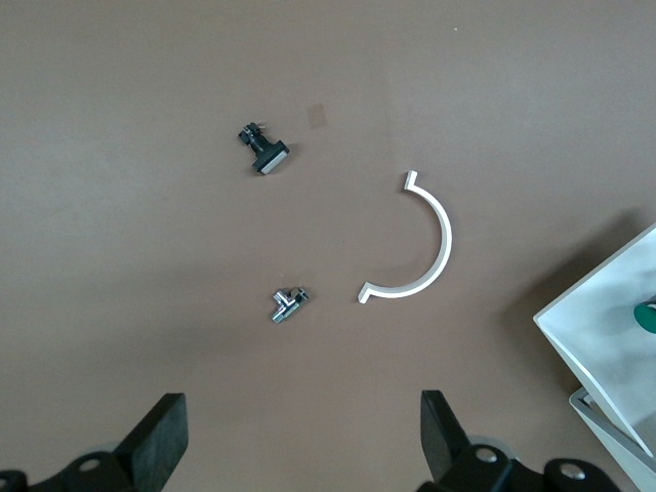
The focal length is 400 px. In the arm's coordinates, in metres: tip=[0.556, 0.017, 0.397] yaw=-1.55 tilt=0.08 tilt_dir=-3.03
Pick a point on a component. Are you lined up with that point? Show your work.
Component: at (272, 154)
Going straight down, the gripper lands at: (321, 246)
Offset right in the image ≈ -0.060 m
Offset up in the image ≈ 0.125 m
Image right, in the arm's axes = (cos(yaw), sin(yaw)) = (cos(-1.55), sin(-1.55)) = (0.021, -1.000)
Image up, in the arm's axes = (-sin(yaw), cos(yaw)) = (1.000, 0.021)
Move = offset right * image right + offset up * image up = -0.060 * (0.021, -1.000) + 0.125 * (1.000, 0.021) = (0.124, 0.063) m
New position = tip + move = (0.556, 0.017) + (0.124, 0.063) = (0.680, 0.080) m
Length of the move = sqrt(0.124^2 + 0.063^2) = 0.139 m
Lined up (within 0.02 m)? 0.139 >= 0.02, so no
